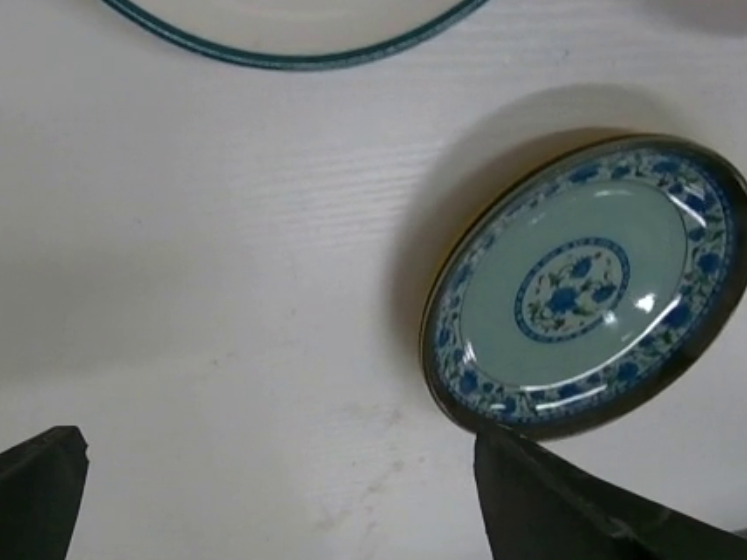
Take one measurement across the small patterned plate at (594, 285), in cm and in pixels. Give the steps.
True span ~ 14.7 cm
Edge pixels: (443, 409), (733, 168)
Apparent span = sqrt((733 - 443)**2 + (409 - 168)**2) = 377 px
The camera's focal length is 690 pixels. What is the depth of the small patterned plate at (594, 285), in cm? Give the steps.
Distance = focal length * true span / apparent span = 690 * 14.7 / 377 = 26.9 cm
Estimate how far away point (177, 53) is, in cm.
21.6
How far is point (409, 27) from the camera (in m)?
0.206
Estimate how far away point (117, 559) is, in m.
0.355
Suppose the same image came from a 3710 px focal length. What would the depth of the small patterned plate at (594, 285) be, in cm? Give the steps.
Distance = focal length * true span / apparent span = 3710 * 14.7 / 377 = 144.7 cm
